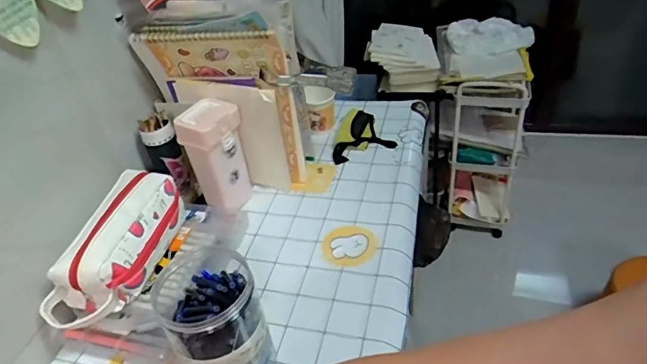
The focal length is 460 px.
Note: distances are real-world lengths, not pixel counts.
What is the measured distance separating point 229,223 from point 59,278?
0.246 meters

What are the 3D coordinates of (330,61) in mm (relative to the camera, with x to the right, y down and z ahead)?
(28, -447, 1727)

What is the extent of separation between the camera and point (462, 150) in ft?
5.207

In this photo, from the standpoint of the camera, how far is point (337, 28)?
5.460 feet

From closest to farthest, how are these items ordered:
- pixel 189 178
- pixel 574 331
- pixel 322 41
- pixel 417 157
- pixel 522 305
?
pixel 574 331 → pixel 189 178 → pixel 417 157 → pixel 322 41 → pixel 522 305

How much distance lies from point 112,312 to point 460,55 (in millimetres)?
1279

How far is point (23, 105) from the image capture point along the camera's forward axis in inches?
20.87

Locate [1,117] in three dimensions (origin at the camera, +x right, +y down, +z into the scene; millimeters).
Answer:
(-347, -70, 500)

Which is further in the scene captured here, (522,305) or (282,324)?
(522,305)

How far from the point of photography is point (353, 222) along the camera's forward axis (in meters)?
0.731

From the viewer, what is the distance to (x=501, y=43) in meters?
1.511

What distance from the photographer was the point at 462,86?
1408mm

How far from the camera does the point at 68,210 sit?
596 millimetres

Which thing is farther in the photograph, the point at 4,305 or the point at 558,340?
the point at 4,305

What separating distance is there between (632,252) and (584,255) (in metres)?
0.171

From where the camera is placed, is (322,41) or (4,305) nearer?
(4,305)

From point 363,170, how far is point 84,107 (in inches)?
17.67

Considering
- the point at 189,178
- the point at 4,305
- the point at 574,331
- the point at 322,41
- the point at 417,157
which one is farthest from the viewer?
the point at 322,41

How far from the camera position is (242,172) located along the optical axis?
747 millimetres

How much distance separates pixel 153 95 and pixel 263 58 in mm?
207

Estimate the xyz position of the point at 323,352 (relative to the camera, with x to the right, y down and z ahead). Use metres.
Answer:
(0.000, 0.204, 0.557)

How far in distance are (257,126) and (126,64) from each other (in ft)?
0.695

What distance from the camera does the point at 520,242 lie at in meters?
1.772
